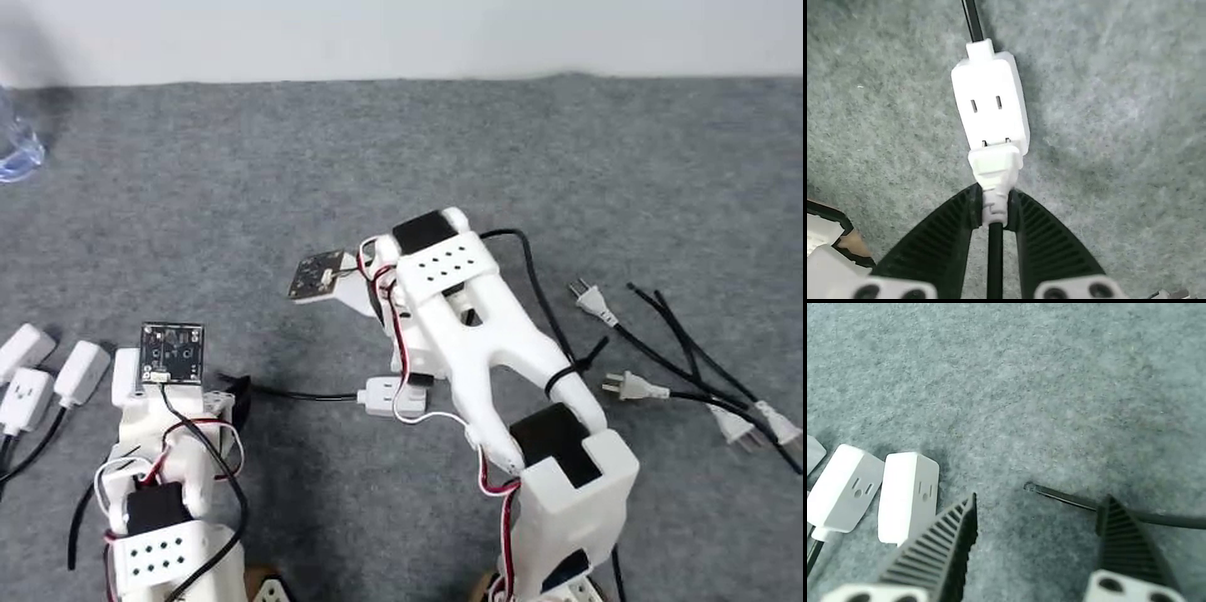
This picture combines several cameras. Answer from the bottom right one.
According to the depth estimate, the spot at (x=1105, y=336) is 18 centimetres from the camera.
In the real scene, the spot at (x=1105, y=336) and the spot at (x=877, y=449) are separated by 16 centimetres, point to point.
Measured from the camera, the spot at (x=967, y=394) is 18 centimetres away.
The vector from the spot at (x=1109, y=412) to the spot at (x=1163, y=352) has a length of 5 centimetres.
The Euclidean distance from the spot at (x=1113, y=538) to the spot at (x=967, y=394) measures 12 centimetres.
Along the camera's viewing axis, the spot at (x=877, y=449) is 18 centimetres out.
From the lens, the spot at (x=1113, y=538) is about 9 centimetres away.
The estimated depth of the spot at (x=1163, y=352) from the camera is 17 centimetres.
